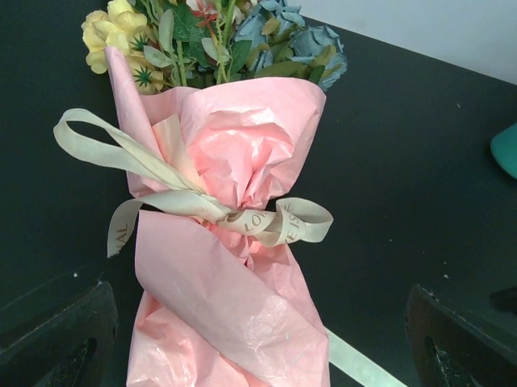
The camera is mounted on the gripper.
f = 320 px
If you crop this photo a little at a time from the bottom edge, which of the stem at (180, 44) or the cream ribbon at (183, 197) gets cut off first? the cream ribbon
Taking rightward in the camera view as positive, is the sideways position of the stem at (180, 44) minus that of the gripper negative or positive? negative
